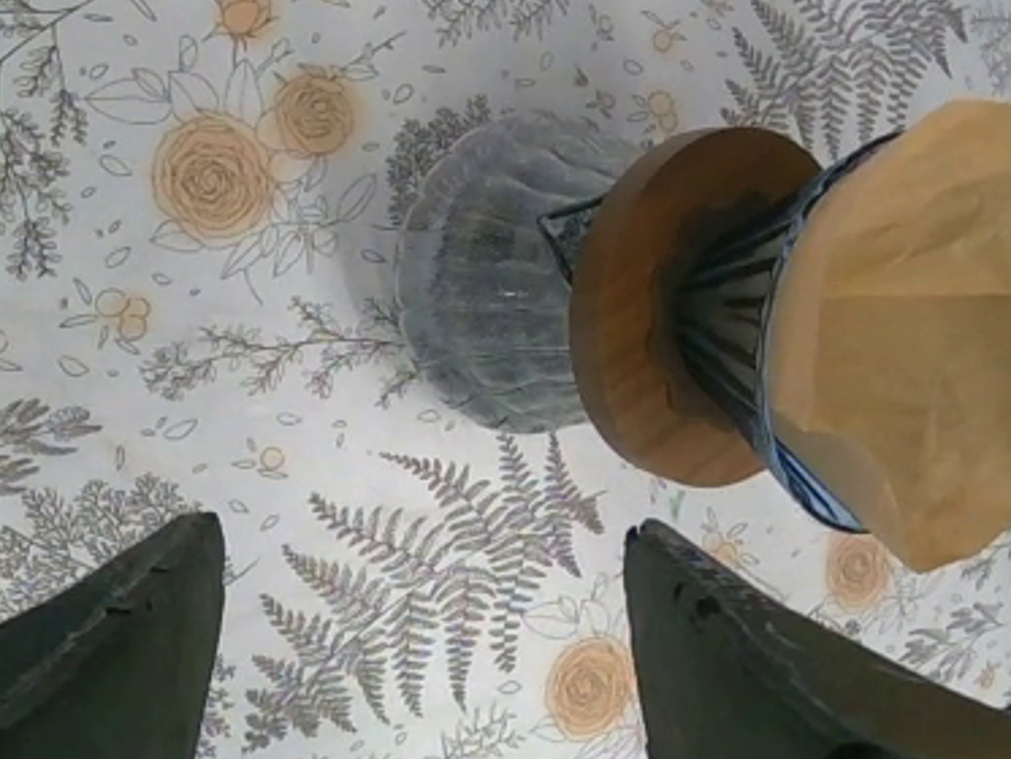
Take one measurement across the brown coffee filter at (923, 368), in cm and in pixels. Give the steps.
Real size: about 9.3 cm
Edge pixels: (888, 546), (976, 105)
Size in pixels = sqrt((976 - 888)^2 + (546 - 105)^2) = 450 px
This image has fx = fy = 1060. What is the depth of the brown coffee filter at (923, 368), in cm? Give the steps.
Distance = focal length * real size / size in pixels = 1060 * 9.3 / 450 = 21.9 cm
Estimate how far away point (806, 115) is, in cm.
44.1
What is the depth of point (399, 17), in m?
0.361
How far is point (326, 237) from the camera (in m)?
0.356
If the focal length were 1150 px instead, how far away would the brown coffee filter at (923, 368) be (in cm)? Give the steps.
Distance = focal length * real size / size in pixels = 1150 * 9.3 / 450 = 23.8 cm
